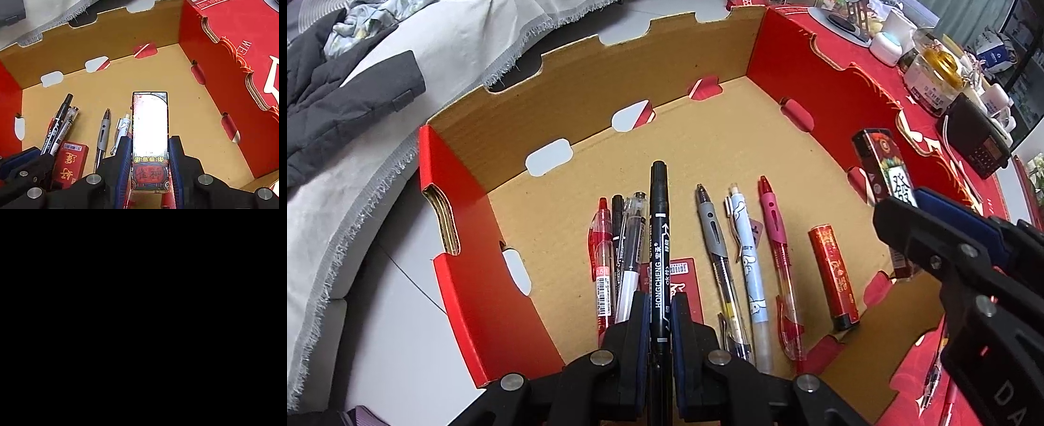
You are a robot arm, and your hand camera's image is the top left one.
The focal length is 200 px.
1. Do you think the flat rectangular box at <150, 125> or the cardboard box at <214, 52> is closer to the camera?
That's the flat rectangular box.
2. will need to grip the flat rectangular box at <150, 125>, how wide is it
I'd say 2 centimeters.
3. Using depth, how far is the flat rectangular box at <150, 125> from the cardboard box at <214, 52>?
The distance is about 14 centimeters.
